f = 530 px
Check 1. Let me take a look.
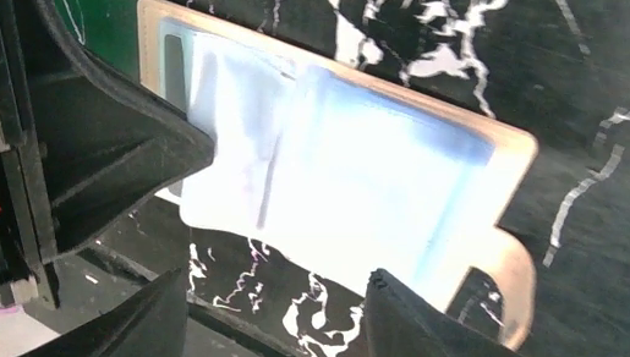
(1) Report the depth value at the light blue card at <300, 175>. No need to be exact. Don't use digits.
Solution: twenty-two centimetres
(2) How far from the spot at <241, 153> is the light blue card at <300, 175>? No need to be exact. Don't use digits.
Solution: three centimetres
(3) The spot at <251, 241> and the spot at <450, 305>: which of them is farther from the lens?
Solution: the spot at <251, 241>
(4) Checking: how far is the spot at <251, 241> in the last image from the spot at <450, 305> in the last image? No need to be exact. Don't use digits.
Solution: ten centimetres
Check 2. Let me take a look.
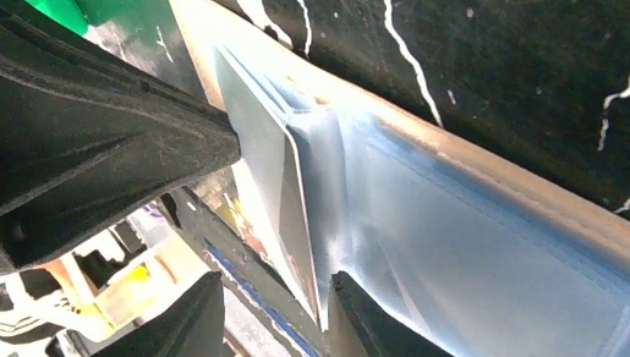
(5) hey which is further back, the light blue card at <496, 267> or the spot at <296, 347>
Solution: the spot at <296, 347>
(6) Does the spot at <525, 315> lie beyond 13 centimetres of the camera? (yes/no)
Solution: no
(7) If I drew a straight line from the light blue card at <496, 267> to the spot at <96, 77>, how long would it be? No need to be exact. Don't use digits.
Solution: eleven centimetres
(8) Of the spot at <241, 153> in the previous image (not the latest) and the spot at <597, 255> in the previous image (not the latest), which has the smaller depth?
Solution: the spot at <597, 255> in the previous image (not the latest)
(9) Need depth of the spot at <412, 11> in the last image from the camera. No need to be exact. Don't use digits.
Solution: nine centimetres
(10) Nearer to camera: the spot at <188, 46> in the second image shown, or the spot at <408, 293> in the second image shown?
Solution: the spot at <408, 293> in the second image shown
